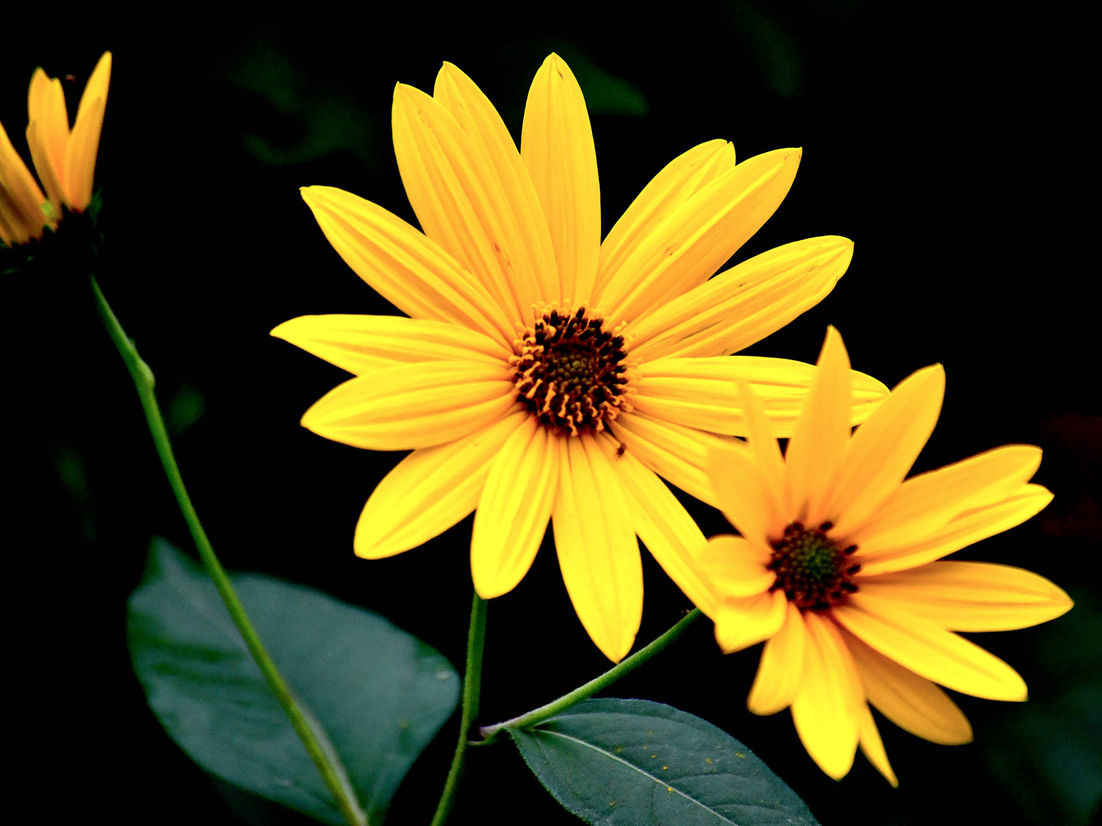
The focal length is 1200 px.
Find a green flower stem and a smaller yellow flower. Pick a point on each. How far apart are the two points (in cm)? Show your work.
Green flower stem: pixel (232, 604), depth ~ 15.5 cm
Smaller yellow flower: pixel (870, 567), depth ~ 13.2 cm
Offset in the image plane ~ 7.9 cm
Depth offset = 15.5 - 13.2 = 2.3 cm
Distance = sqrt(offset in the image plane**2 + depth offset**2) = sqrt(7.9**2 + 2.3**2) = 8.2 cm
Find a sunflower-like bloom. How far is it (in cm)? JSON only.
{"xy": [559, 341], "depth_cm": 14.7}
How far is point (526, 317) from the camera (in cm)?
15.1
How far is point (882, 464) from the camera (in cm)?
13.0
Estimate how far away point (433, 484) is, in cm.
12.9
